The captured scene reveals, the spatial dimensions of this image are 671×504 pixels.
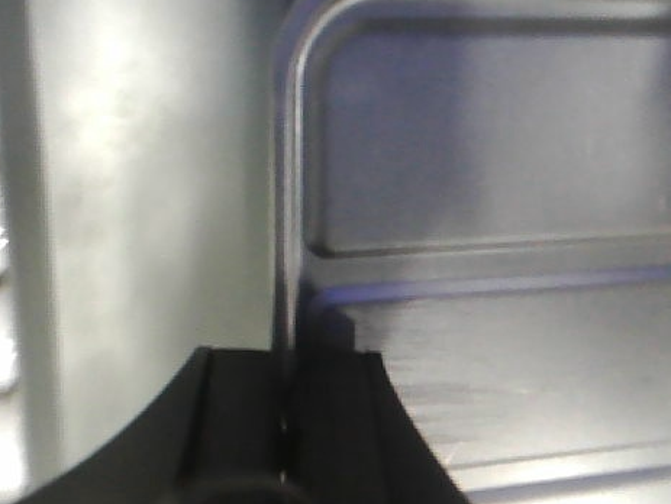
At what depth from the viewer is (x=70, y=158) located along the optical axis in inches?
8.28

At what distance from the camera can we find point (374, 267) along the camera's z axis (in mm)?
127

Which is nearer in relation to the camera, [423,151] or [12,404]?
[423,151]

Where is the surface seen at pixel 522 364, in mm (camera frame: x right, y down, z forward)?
(36, 22, 143)

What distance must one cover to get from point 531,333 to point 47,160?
147mm

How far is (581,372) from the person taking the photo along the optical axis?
14.7cm

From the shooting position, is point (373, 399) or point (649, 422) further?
point (649, 422)

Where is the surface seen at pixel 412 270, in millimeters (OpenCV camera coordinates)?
(14, 3, 130)

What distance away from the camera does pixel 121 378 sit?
8.73 inches

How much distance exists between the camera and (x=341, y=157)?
11.9 cm

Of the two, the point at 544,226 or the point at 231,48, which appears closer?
the point at 544,226

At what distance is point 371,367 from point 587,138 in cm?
5.8

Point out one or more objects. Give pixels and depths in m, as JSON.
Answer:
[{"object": "grey tray", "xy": [116, 220], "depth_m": 0.217}, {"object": "silver tray", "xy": [521, 220], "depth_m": 0.133}]

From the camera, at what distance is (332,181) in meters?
0.120

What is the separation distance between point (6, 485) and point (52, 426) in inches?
1.04

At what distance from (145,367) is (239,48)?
0.103 metres

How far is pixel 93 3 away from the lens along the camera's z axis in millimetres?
203

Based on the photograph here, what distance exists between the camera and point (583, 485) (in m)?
0.156
